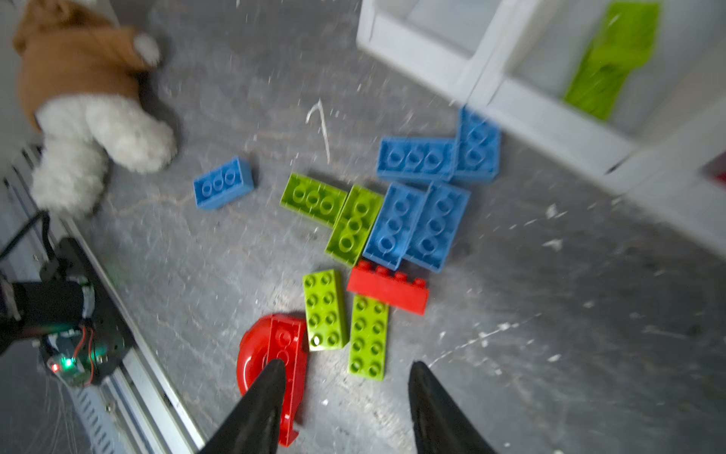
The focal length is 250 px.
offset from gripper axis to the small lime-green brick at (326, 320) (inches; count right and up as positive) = [-1, -3]
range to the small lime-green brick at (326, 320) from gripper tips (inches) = 5
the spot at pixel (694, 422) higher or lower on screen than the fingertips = lower
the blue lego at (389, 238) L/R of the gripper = right
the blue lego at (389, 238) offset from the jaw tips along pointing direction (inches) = 5
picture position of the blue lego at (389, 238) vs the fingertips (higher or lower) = higher
